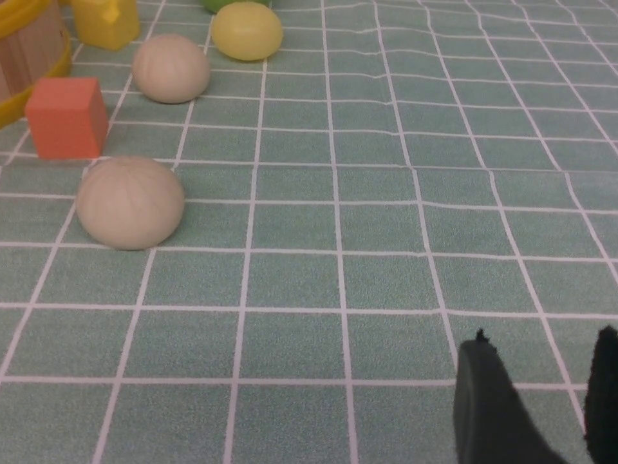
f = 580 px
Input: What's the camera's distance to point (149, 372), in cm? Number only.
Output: 24.3
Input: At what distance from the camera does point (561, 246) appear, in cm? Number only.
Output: 31.2
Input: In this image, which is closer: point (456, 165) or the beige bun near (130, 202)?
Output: beige bun near (130, 202)
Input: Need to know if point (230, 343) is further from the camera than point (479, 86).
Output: Nope.
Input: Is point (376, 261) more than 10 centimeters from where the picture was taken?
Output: Yep.
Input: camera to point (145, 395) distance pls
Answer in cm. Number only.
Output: 23.5
